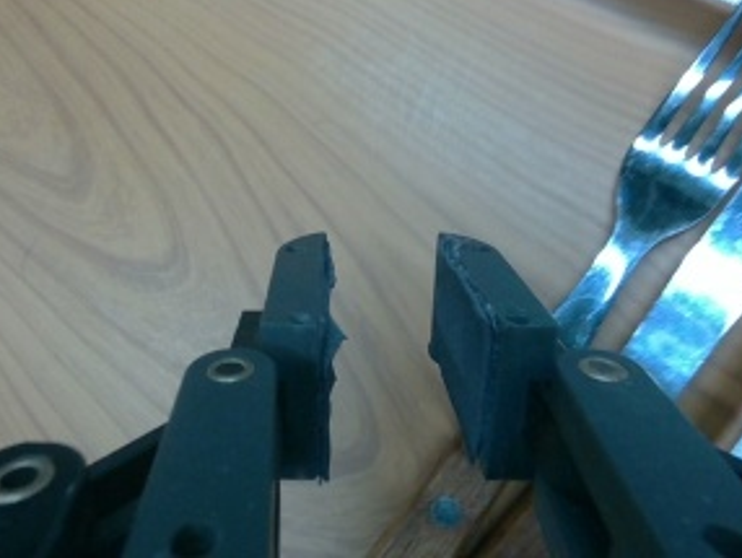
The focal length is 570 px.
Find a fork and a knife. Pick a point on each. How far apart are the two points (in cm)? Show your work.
Fork: pixel (675, 180), depth ≈ 13.7 cm
Knife: pixel (732, 255), depth ≈ 12.8 cm
Difference across the image ≈ 2.0 cm
Depth difference = 13.7 − 12.8 = 0.9 cm
Distance = √(difference across the image² + depth difference²) = √(2.0² + 0.9²) = 2.2 cm
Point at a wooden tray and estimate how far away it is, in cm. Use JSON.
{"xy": [92, 110], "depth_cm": 18.8}
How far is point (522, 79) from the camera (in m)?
0.156
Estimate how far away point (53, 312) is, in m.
0.168
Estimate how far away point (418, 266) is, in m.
0.146
